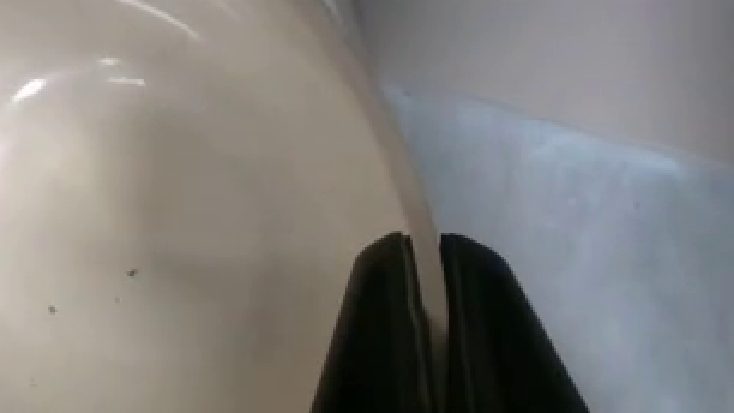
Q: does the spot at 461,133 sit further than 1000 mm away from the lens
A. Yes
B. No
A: B
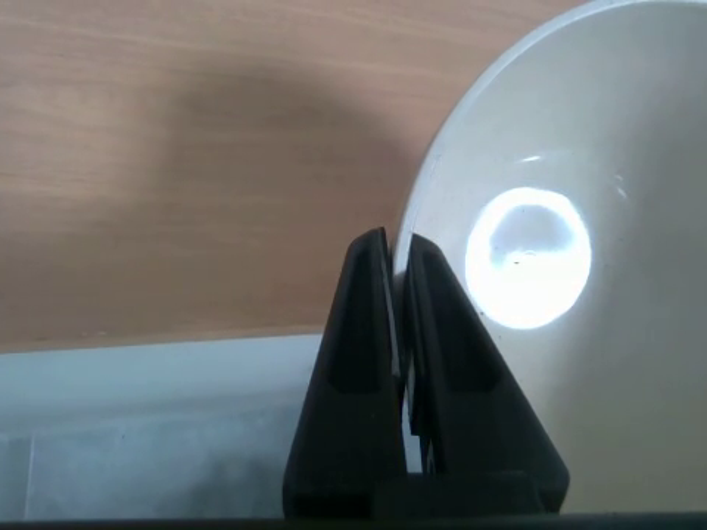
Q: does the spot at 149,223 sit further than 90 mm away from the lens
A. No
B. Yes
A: B
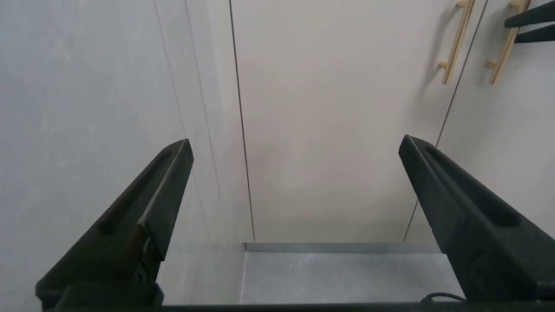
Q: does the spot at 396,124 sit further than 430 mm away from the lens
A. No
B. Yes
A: B
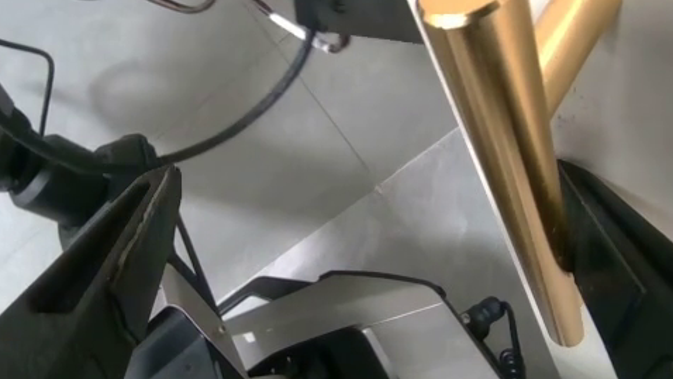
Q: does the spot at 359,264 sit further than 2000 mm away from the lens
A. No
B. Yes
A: A
